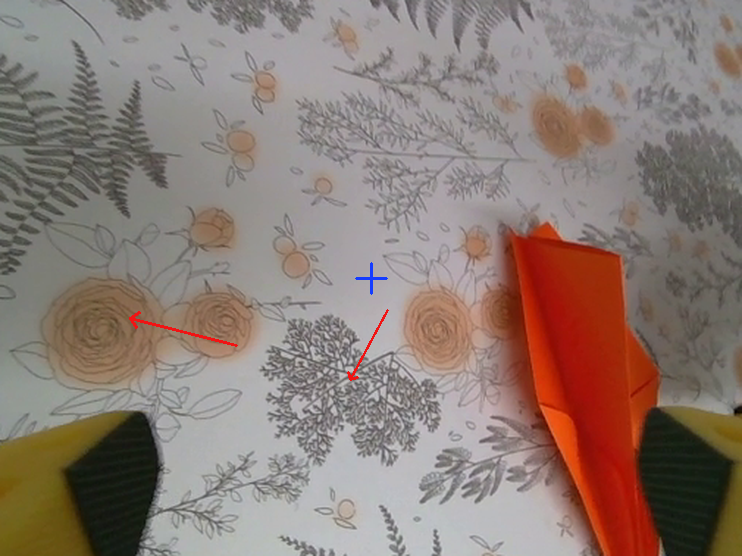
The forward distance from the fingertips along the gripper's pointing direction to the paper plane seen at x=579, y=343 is 16 centimetres.
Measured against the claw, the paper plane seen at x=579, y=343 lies right.
